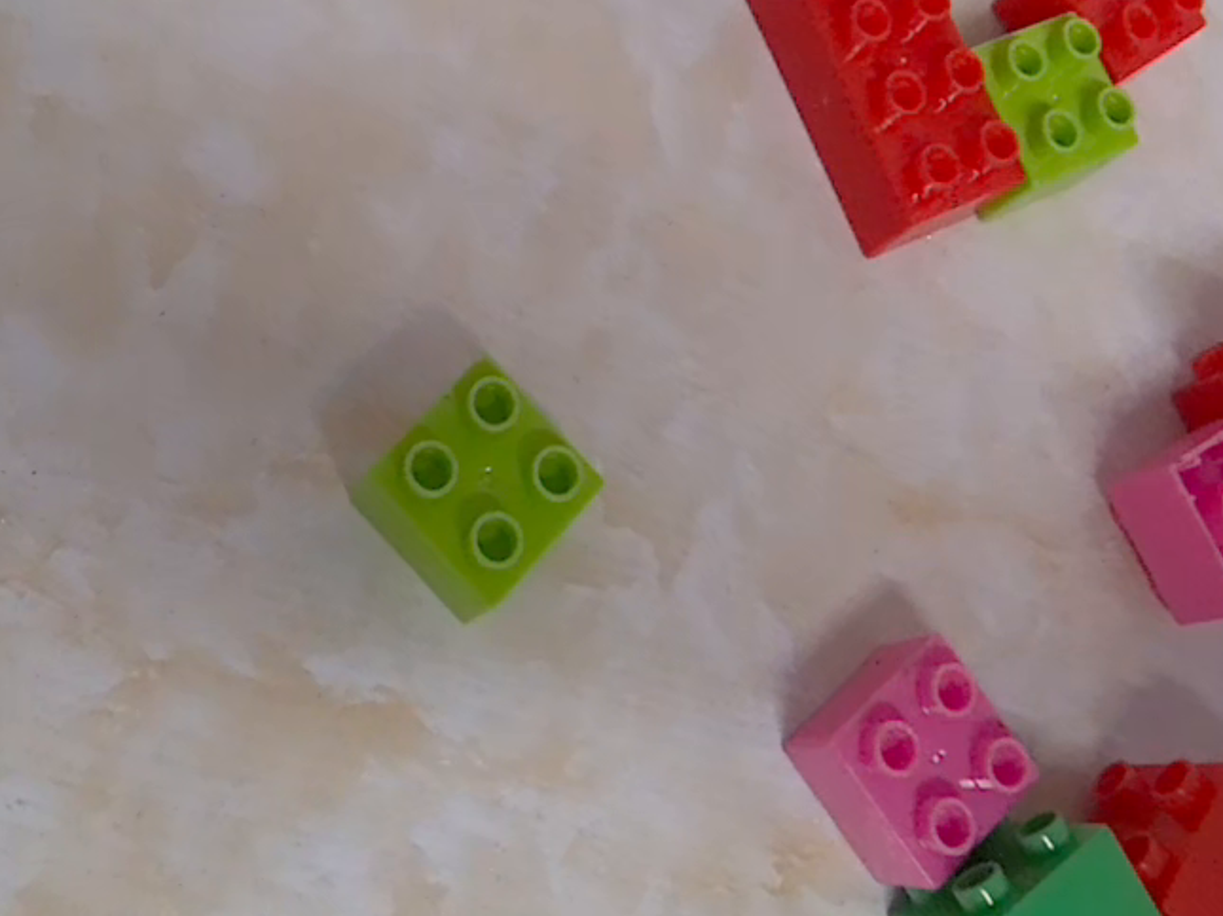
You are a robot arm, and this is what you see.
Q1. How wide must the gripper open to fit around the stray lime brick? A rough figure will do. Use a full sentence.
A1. Edge to edge, the stray lime brick spans 0.03 meters.

